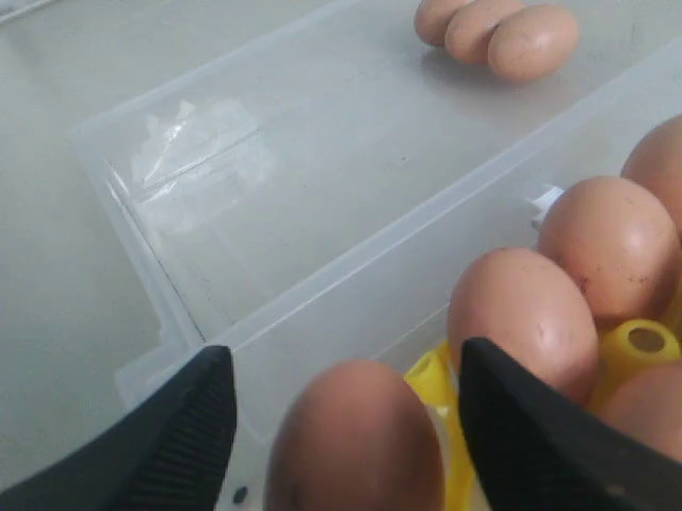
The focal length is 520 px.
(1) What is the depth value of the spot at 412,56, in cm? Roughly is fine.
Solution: 43 centimetres
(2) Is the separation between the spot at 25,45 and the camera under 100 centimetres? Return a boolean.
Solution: True
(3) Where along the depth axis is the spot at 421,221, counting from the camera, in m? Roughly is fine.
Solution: 0.19 metres
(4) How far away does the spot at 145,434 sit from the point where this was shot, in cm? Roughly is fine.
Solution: 8 centimetres
